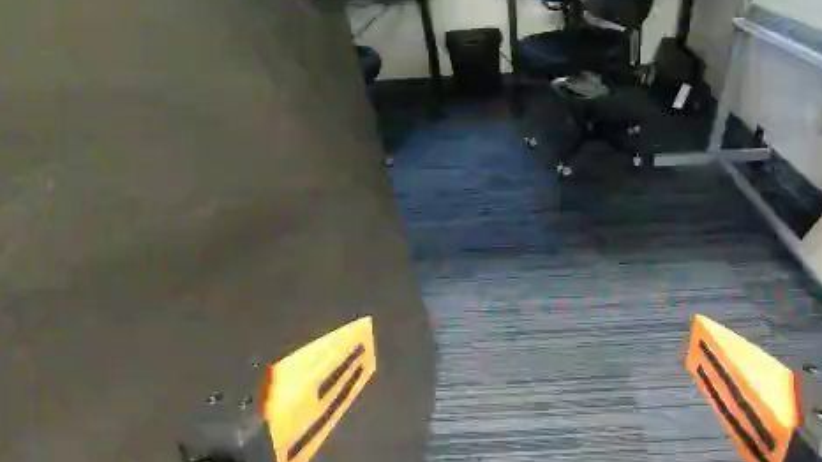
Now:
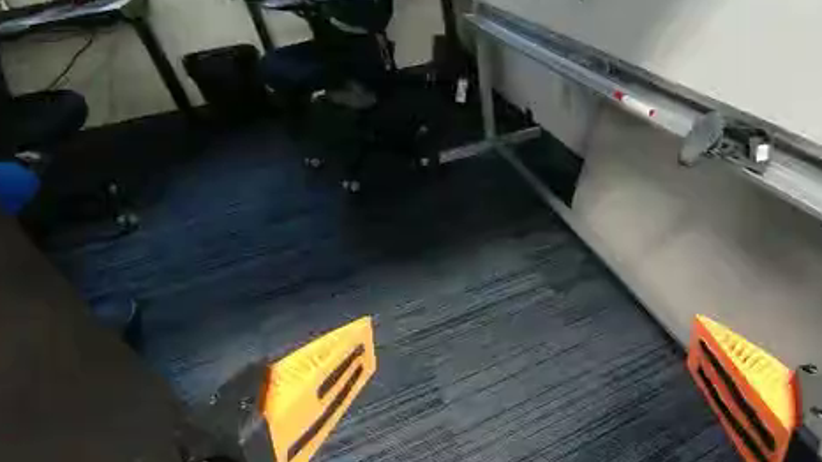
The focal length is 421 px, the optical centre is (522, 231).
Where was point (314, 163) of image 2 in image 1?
[532, 142]
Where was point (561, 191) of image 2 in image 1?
[793, 223]
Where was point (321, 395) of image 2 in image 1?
on the gripper
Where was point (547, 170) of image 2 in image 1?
[776, 196]
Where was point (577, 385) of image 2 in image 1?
hidden
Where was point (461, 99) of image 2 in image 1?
[678, 105]
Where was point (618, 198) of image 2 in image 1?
out of view
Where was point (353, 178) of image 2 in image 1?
[567, 164]
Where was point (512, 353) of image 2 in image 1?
hidden
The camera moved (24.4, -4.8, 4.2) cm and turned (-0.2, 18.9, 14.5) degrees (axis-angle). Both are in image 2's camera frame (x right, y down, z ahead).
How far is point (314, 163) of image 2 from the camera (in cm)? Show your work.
Match in image 1: (532, 142)
Lens distortion: small
With the camera's turn undone = (532, 142) rotated by (0.2, -18.9, -14.5) degrees = (366, 154)
Parallax in x = 366 - 314 = 52 px
Pixels from centre = 366 - 522 = -156 px
Depth = (focal length * move right - pixels from centre * move ahead) / parallax = (421 * 24.4 - (-156) * 4.2) / 52 = (10272.4 - (-655.2)) / 52 = 10927.6 / 52 = 210.1 cm
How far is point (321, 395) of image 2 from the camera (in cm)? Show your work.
Match in image 1: it moves with the camera, so can't triangulate
Depth by eye ~ 14.7 cm
